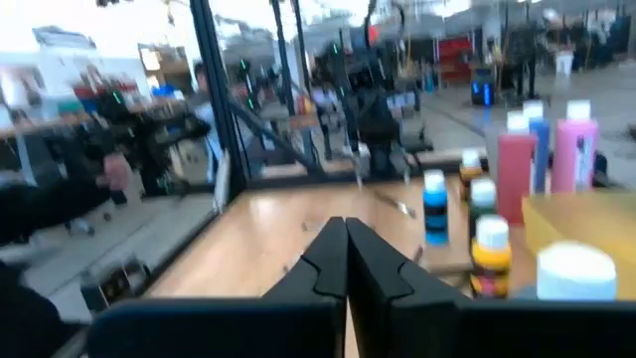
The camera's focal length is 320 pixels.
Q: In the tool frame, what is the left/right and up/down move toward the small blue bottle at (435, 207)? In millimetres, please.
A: right by 155 millimetres, then down by 142 millimetres
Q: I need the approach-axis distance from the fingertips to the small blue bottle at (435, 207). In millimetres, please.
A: 311 millimetres
